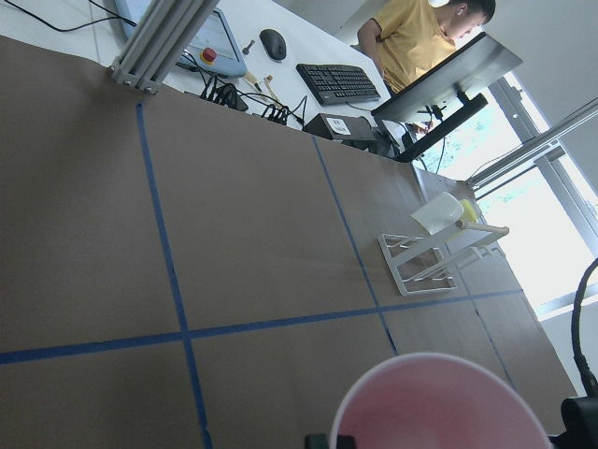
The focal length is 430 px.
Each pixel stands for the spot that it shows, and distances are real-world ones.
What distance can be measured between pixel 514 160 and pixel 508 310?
1.587 feet

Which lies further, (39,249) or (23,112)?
(23,112)

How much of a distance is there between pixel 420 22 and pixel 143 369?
2.272 metres

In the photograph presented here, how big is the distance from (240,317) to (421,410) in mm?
354

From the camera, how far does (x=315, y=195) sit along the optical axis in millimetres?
822

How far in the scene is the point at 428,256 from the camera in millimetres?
1020

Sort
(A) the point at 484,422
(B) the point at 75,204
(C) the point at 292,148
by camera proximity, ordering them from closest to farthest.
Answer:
(A) the point at 484,422
(B) the point at 75,204
(C) the point at 292,148

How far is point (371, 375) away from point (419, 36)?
2343 millimetres

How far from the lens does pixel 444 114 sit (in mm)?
1364

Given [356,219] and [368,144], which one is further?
[368,144]

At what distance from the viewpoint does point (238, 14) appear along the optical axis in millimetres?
1208

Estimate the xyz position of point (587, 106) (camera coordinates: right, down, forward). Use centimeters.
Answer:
(83.2, -34.9, 125.0)

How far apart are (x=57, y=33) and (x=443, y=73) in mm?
826

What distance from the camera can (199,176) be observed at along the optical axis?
0.637 metres

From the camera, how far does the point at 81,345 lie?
0.416 metres

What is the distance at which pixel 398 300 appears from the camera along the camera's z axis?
2.748 ft

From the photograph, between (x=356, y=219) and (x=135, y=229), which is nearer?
(x=135, y=229)

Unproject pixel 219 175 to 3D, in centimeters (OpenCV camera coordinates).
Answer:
(-12.4, -7.9, 66.8)

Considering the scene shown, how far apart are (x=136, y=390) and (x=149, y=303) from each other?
9.4 centimetres

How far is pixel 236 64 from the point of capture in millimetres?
1006

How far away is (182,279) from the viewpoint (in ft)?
1.740

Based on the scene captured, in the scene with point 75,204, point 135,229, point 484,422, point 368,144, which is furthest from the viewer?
point 368,144

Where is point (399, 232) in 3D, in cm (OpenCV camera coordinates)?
(22.5, 1.2, 98.0)
